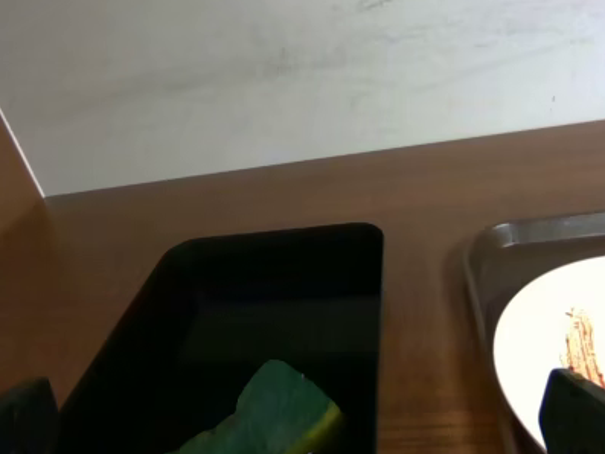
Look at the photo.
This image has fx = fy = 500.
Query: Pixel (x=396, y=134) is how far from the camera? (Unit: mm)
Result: 597 mm
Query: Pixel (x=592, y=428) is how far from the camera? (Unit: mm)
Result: 79 mm
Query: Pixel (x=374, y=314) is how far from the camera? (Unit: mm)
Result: 361 mm
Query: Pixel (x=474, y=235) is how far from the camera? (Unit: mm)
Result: 419 mm
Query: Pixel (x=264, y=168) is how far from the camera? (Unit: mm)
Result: 644 mm
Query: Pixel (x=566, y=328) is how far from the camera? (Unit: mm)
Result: 303 mm
